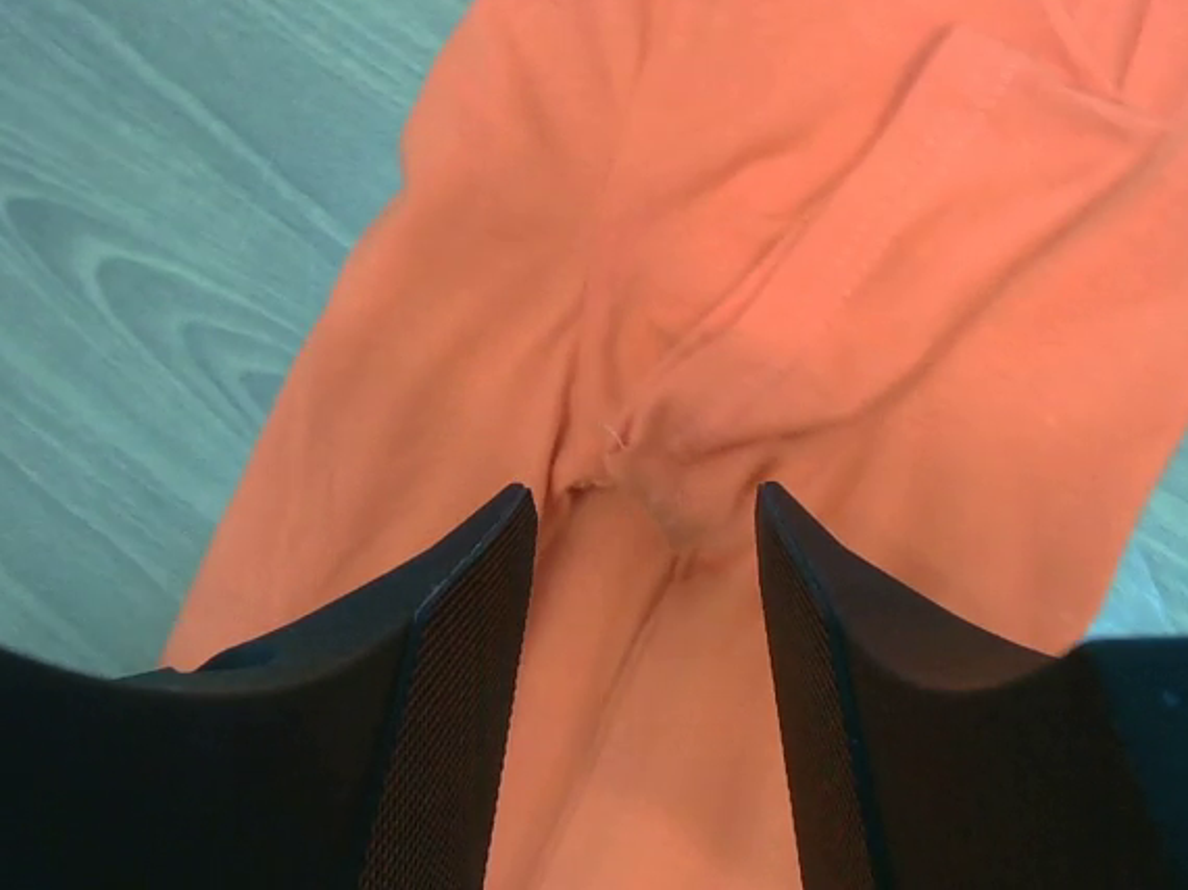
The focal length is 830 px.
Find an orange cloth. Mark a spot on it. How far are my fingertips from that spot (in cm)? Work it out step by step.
Where the fingertips would meet: pixel (642, 502), depth ≈ 14.9 cm
Orange cloth: pixel (882, 201), depth ≈ 21.2 cm
Forward = object depth − fingertip depth = 21.2 − 14.9 = 6.3 cm
Right of the fingertips ≈ 6.0 cm
Down from the fingertips ≈ -6.9 cm
Distance = √(forward² + right² + down²) = √(6.3² + 6.0² + (-6.9)²) = 11.1 cm
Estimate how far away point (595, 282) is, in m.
0.221
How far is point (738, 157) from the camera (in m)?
0.217
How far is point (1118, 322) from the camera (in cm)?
20.9
